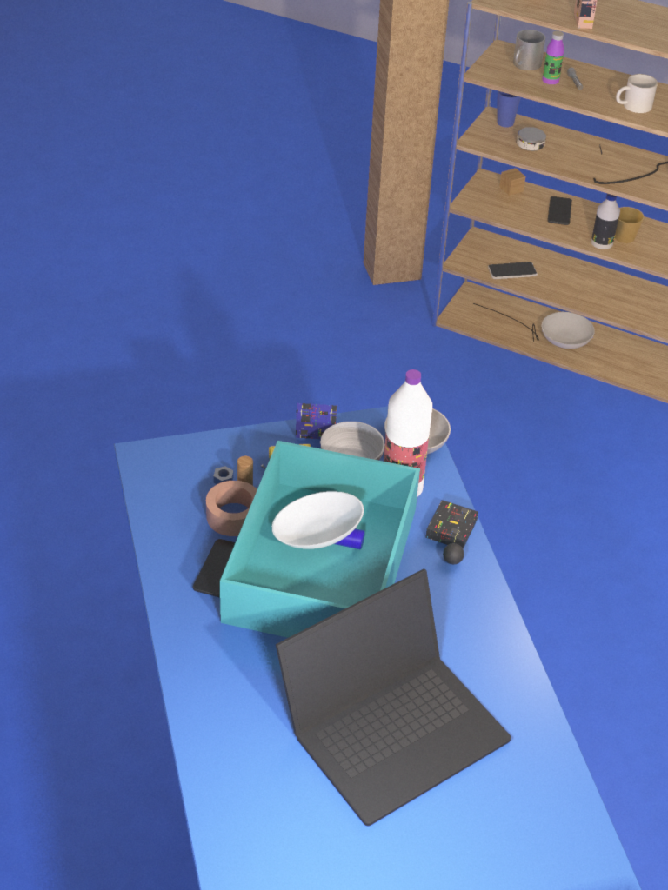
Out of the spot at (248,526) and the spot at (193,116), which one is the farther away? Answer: spot at (193,116)
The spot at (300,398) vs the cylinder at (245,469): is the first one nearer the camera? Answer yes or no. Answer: no
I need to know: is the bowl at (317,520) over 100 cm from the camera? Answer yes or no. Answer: yes
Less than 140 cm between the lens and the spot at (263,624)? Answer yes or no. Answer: no
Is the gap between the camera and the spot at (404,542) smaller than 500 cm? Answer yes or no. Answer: yes
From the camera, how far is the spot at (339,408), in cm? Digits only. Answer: 434
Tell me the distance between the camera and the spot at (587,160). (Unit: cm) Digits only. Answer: 416
